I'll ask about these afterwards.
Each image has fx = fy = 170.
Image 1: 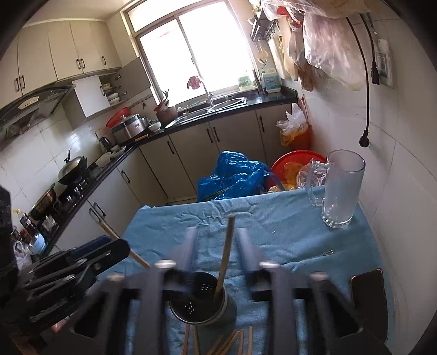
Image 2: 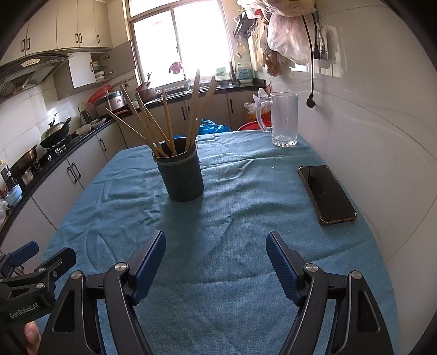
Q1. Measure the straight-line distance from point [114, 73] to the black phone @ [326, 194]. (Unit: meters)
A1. 2.385

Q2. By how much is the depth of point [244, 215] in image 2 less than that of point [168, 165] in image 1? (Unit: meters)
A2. 1.261

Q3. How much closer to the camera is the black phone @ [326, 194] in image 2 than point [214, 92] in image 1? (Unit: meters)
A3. 1.318

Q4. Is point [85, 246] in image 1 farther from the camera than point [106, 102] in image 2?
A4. no

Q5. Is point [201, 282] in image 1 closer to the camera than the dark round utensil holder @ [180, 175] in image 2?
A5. yes

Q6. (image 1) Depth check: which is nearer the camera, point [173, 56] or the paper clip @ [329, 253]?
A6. paper clip @ [329, 253]

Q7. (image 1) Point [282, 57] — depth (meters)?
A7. 0.883

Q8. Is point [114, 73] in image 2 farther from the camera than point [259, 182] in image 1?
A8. yes

